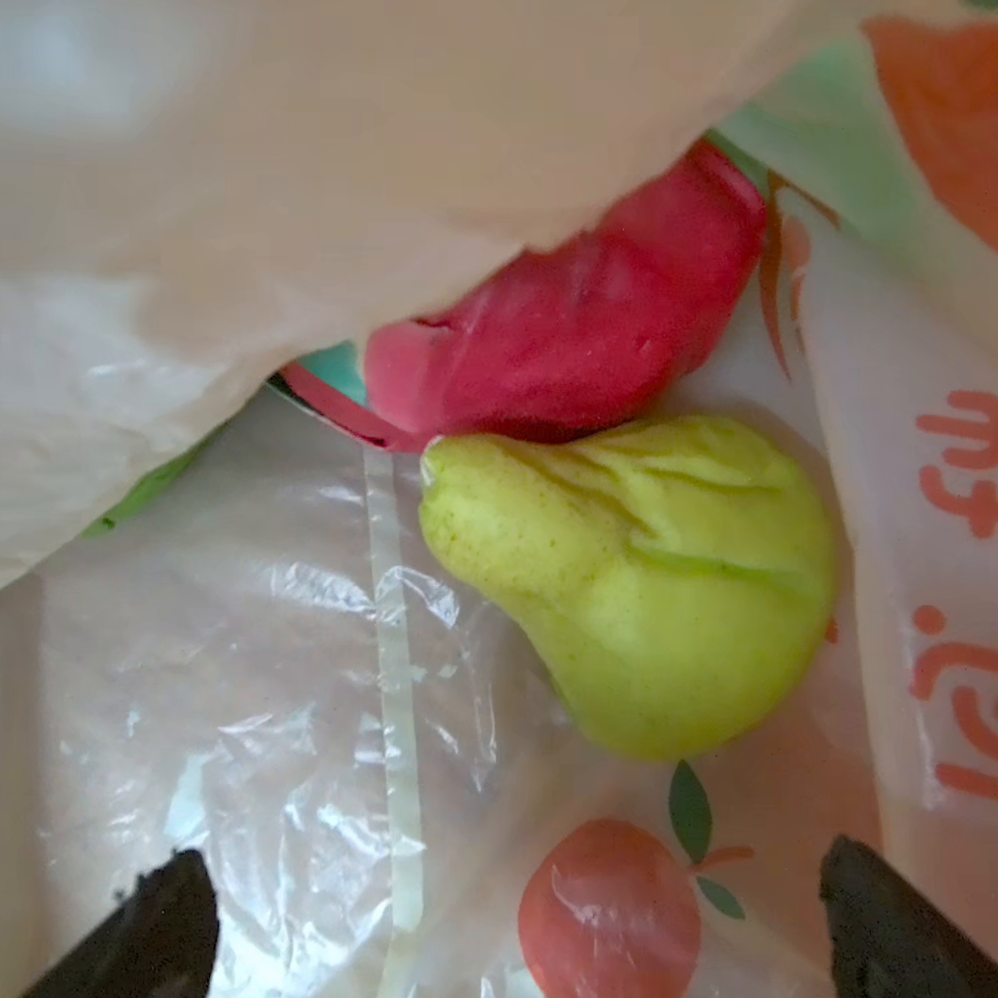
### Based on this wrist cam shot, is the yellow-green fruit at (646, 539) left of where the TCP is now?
no

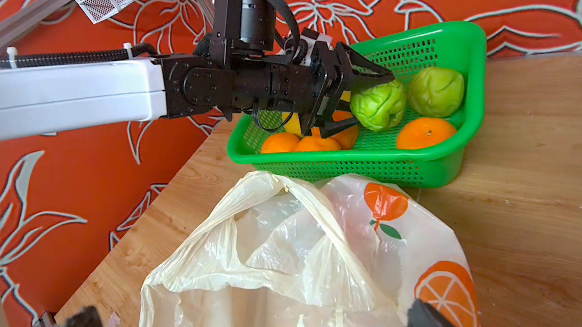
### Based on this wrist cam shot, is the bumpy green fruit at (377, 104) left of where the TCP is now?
no

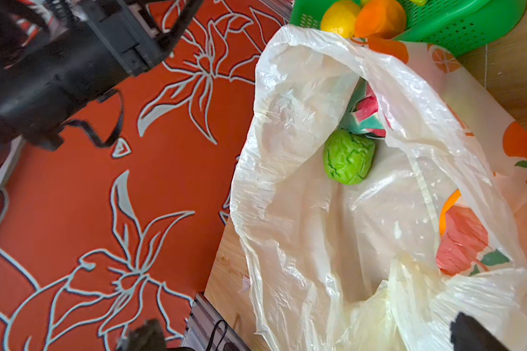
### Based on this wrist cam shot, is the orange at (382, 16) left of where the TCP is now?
no

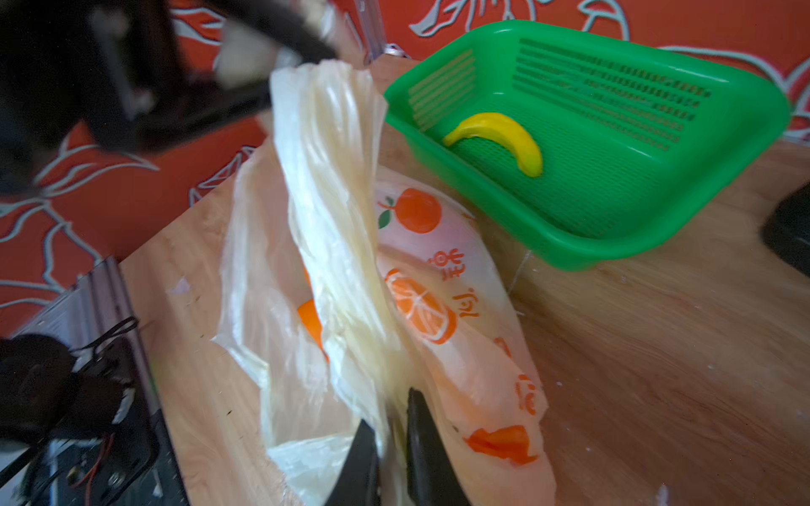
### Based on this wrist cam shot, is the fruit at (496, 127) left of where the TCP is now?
no

